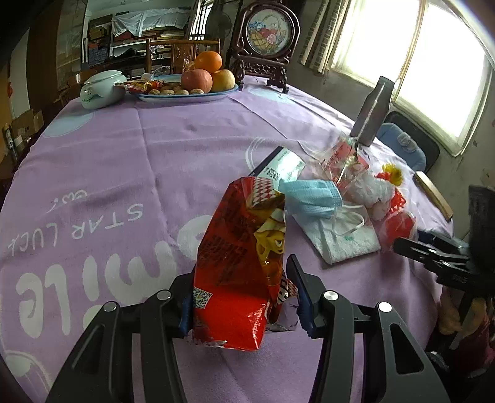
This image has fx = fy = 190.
Question: Of the two, the steel bottle located at (372, 112) and the white tissue pack located at (343, 239), which is closest to the camera?
[A] the steel bottle [B] the white tissue pack
Answer: B

Question: What depth does the camera see the fruit plate located at (191, 93) at?
[A] 0.374 m [B] 1.533 m [C] 0.958 m [D] 0.598 m
Answer: A

Question: Quick check: width of the red snack bag located at (241, 263)?
[A] 0.088 m [B] 0.176 m [C] 0.044 m [D] 0.022 m
Answer: C

Question: Q: distance between the purple tablecloth located at (123, 174) and the steel bottle located at (372, 112)?
[A] 0.558 m [B] 0.118 m [C] 0.256 m
Answer: A

Question: Camera distance of the purple tablecloth located at (123, 174)?
[A] 0.193 m [B] 0.310 m
Answer: A

Question: How far do you reckon the white box located at (278, 164) is from the red snack bag located at (241, 263)?
[A] 0.016 m [B] 0.073 m [C] 0.034 m [D] 0.154 m
Answer: D

